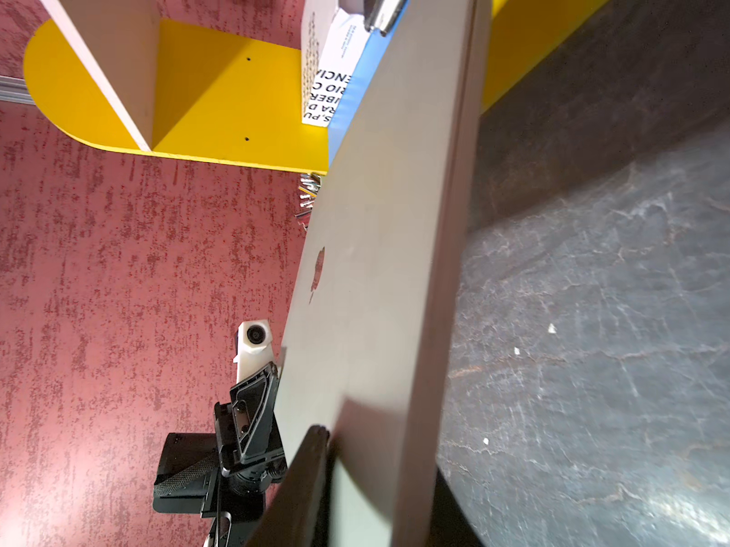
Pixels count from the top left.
Q: Taking depth into account, what's the distance between point x=513, y=91 and point x=137, y=92? I need it in centimeters. No need to be exact. Write numbers in words.
A: Forty-three centimetres.
Q: At what distance from the camera does point x=156, y=260 appear? I need it in centimeters. No need to be exact. Write numbers in words.
A: Sixty-eight centimetres.
Q: what is distance of point x=321, y=277 to the camera
I need it in centimeters. No need to be exact. Write numbers in words.
A: Nineteen centimetres.
Q: Is point x=513, y=91 farther from the camera than point x=174, y=289, or is it the other way around?
A: Point x=174, y=289.
Q: How far does the camera sit from point x=33, y=444? I need it in centimeters. No need to be exact. Write numbers in words.
A: Fifty-seven centimetres.
Q: What's the 3D distance point x=190, y=208 to point x=321, y=277? I need it in centimeters. No need to be exact. Write numbers in words.
A: Sixty-seven centimetres.
Q: Quick one: depth of point x=137, y=92? I need it in centimeters. No need to be exact. Write numbers in words.
A: Thirty-six centimetres.
